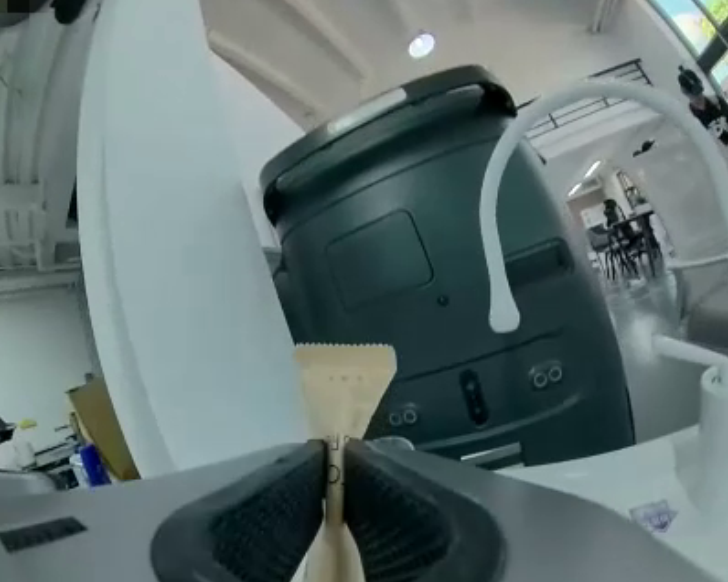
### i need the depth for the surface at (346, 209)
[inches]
17.8

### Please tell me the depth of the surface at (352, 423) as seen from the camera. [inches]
4.3

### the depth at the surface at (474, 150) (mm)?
408

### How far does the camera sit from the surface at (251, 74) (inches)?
150.1

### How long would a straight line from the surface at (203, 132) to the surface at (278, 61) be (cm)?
515.5

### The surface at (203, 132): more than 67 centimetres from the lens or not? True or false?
false

